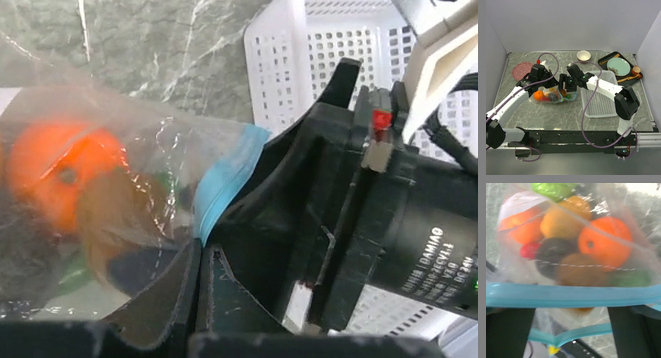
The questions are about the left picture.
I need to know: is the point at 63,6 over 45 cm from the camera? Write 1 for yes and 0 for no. 0
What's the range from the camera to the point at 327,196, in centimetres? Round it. 14 cm.
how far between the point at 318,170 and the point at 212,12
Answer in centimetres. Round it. 27 cm.
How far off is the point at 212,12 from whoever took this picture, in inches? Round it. 14 in.
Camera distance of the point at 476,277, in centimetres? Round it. 15 cm.
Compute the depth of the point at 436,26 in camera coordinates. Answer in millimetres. 140 mm.
